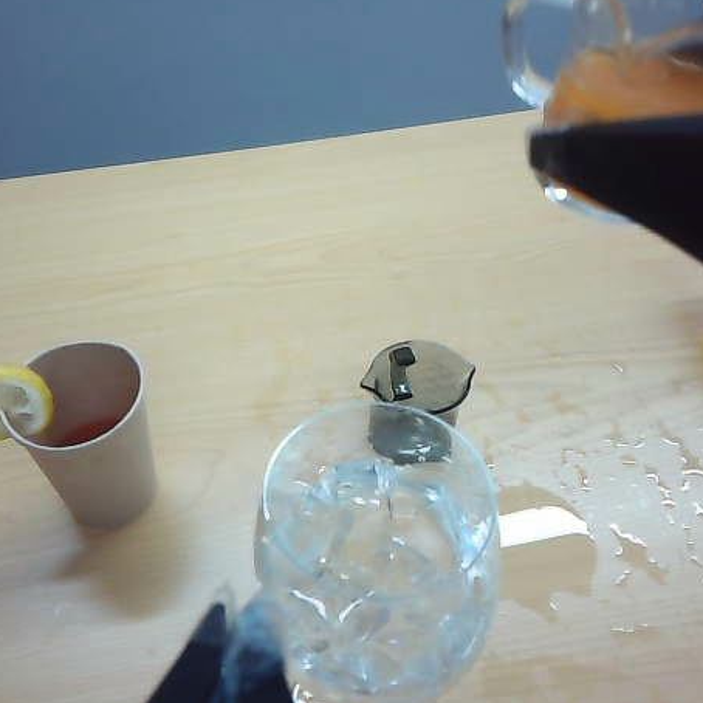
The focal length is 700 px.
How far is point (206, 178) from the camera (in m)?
0.688
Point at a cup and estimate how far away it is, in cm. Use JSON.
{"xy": [93, 449], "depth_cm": 35.2}
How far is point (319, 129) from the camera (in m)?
0.730
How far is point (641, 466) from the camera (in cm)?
43.5
